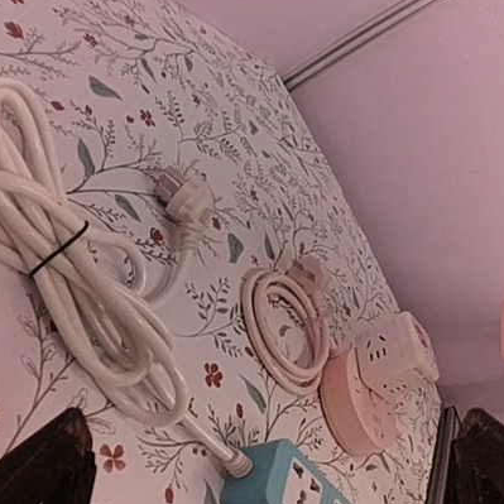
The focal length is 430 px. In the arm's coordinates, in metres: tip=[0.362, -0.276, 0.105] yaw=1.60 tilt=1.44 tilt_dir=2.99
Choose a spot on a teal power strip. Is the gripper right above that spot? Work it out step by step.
Teal power strip: pixel (286, 494)
Going straight down, the gripper lands at: (54, 483)
Error right in the image: about 0.114 m
Error up in the image: about 0.026 m (measured in the arm's xy plane; from this camera angle, the point appears below the landing spot)
Image right, in the arm's axes = (cos(yaw), sin(yaw)) = (cos(1.60), sin(1.60)) = (-0.029, 1.000)
Image up, in the arm's axes = (-sin(yaw), cos(yaw)) = (-1.000, -0.029)
Move = error right * image right + error up * image up = 0.114 * (-0.029, 1.000) + 0.026 * (-1.000, -0.029) = (-0.029, 0.113) m
New position = tip + move = (0.362, -0.276) + (-0.029, 0.113) = (0.333, -0.163) m
Length of the move = sqrt((-0.029)^2 + 0.113^2) = 0.117 m
Lined up (within 0.02 m)? 0.117 >= 0.02, so no
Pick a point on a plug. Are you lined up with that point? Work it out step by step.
Plug: pixel (185, 195)
Going straight down, the gripper lands at: (54, 483)
Error right in the image: about 0.010 m
Error up in the image: about 0.184 m
Image right, in the arm's axes = (cos(yaw), sin(yaw)) = (cos(1.60), sin(1.60)) = (-0.029, 1.000)
Image up, in the arm's axes = (-sin(yaw), cos(yaw)) = (-1.000, -0.029)
Move = error right * image right + error up * image up = 0.010 * (-0.029, 1.000) + 0.184 * (-1.000, -0.029) = (-0.184, 0.005) m
New position = tip + move = (0.362, -0.276) + (-0.184, 0.005) = (0.178, -0.271) m
Length of the move = sqrt((-0.184)^2 + 0.005^2) = 0.184 m
Lined up (within 0.02 m)? 0.184 >= 0.02, so no
